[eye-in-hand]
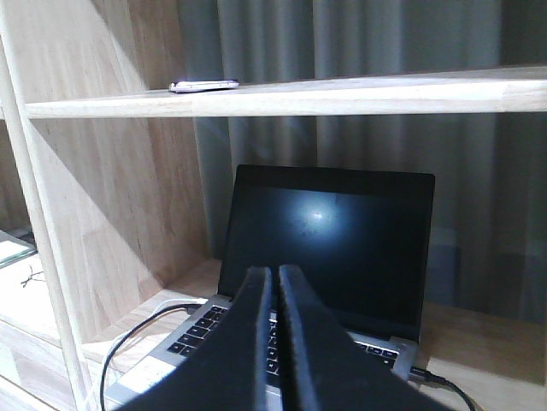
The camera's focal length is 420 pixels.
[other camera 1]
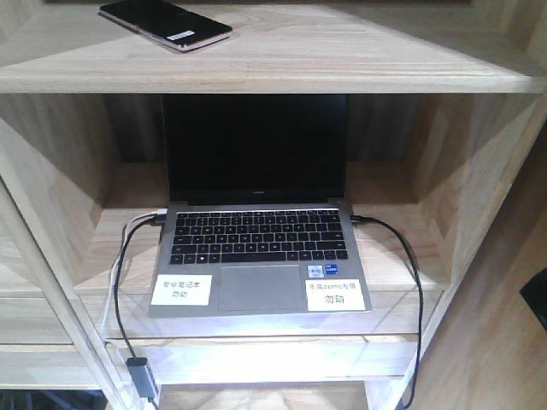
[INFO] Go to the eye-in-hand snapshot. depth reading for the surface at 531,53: 54 cm.
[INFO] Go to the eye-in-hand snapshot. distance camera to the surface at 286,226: 63 cm.
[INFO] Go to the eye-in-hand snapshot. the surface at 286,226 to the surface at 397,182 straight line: 17 cm.
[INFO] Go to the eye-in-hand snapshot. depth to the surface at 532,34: 54 cm.
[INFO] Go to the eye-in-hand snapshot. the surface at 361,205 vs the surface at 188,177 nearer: The surface at 361,205.
